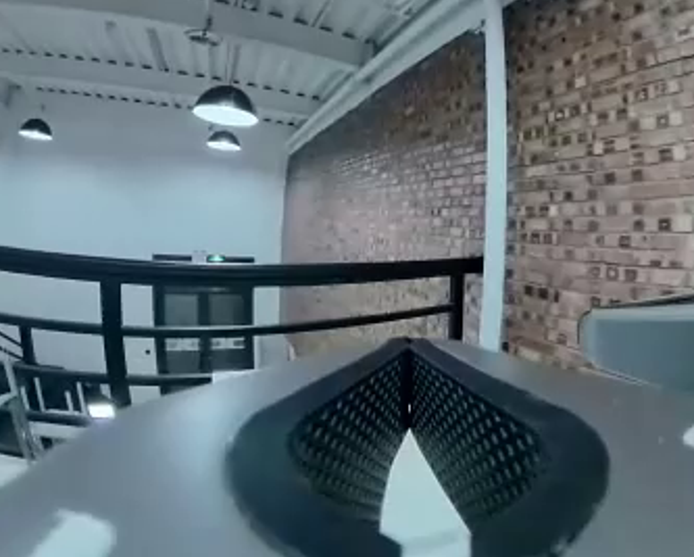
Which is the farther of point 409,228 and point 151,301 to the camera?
point 151,301

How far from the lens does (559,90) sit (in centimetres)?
101.5

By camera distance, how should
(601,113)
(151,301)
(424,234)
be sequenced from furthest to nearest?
(151,301) > (424,234) > (601,113)

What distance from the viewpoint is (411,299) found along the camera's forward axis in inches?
89.35

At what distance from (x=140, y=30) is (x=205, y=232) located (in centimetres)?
387.3

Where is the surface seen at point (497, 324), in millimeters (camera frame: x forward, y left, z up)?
(1351, -664, -233)

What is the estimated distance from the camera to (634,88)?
0.715m

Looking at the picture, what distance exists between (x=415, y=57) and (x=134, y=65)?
411.5 centimetres

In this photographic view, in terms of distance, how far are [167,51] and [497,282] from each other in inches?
177.55

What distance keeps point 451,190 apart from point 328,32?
225.6 centimetres

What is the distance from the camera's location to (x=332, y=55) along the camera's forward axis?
2645 millimetres

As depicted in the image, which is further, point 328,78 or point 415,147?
point 328,78

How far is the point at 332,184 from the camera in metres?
3.875

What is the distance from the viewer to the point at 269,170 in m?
6.210

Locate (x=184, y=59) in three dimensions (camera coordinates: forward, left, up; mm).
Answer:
(3380, 2302, 2701)

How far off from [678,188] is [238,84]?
5.214 metres

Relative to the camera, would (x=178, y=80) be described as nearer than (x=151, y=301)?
Yes

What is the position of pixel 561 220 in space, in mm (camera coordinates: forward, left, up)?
(1128, -905, 209)

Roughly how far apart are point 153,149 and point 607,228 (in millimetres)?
6757

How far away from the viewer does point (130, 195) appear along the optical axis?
5379 millimetres

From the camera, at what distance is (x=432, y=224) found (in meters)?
1.994

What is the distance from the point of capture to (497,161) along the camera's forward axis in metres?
1.232

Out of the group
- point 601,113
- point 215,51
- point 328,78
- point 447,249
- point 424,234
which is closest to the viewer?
point 601,113
